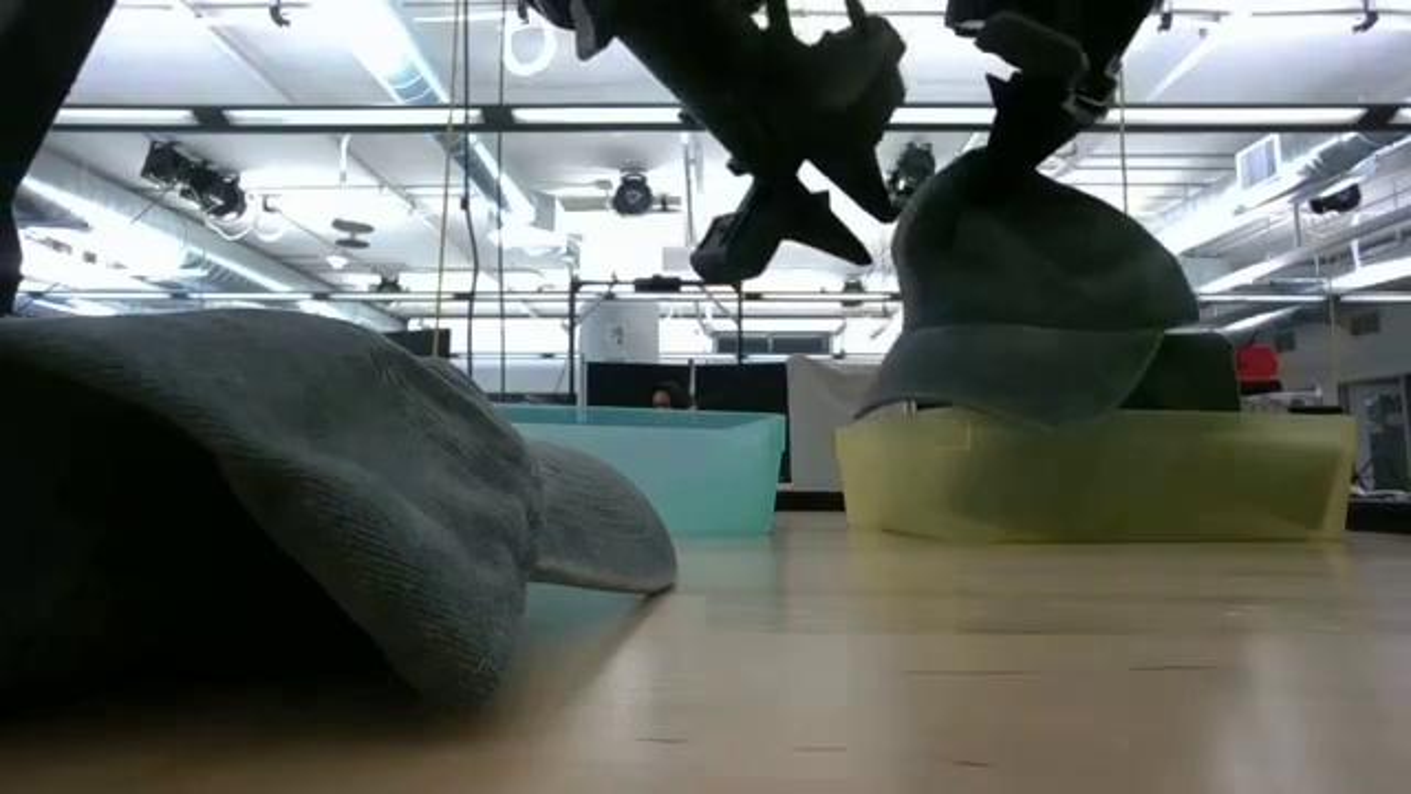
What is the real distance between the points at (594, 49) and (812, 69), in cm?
10.8
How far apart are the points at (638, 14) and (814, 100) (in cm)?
9.5
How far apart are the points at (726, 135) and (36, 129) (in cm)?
37.7
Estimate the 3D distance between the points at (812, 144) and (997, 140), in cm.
16.3
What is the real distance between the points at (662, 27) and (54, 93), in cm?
33.9
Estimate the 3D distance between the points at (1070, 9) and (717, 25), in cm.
21.4
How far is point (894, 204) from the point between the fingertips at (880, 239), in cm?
2.3
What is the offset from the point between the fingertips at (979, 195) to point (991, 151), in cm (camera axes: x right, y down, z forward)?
-0.2, -2.2, -2.3
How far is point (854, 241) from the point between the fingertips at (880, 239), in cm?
3.3
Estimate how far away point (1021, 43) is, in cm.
37.2
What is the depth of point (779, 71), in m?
0.37
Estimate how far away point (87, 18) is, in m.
0.39
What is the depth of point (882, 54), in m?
0.33
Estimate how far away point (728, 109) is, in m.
0.38
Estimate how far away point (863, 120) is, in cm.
33.9
